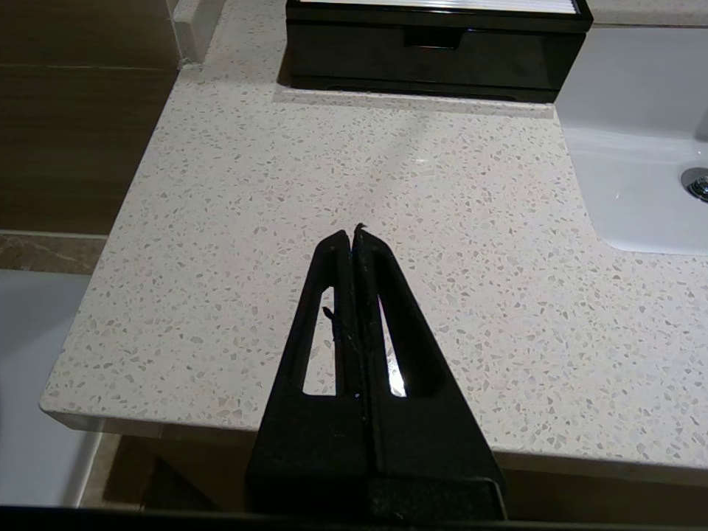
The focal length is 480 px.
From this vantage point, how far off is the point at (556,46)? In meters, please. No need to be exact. 0.36 m
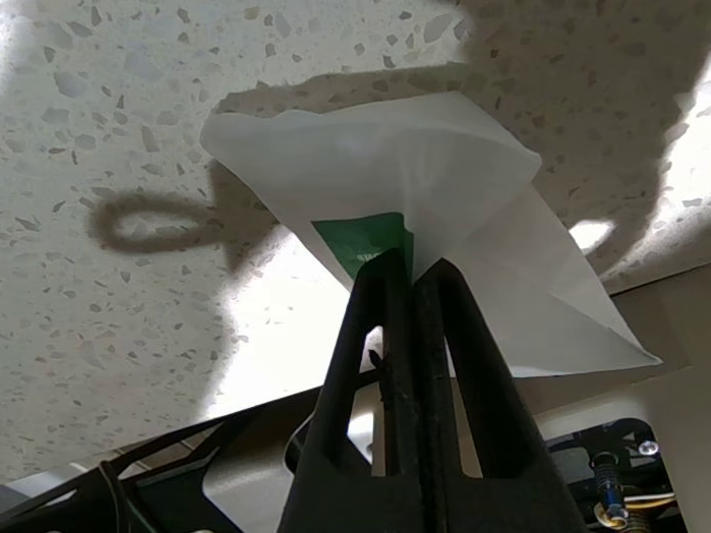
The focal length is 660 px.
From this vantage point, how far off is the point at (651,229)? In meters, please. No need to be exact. 0.16 m
